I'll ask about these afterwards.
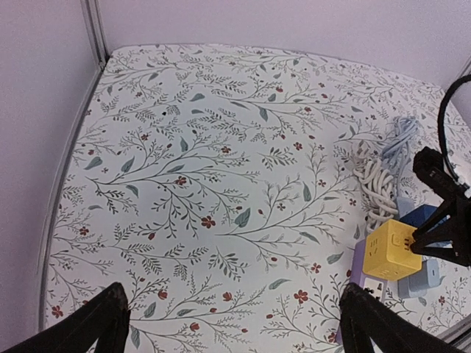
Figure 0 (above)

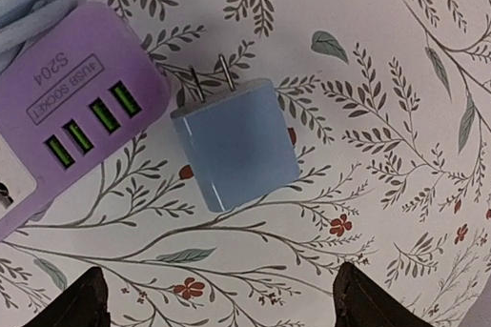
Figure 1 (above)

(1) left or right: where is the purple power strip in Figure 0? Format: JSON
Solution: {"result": "right"}
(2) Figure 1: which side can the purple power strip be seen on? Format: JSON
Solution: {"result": "left"}
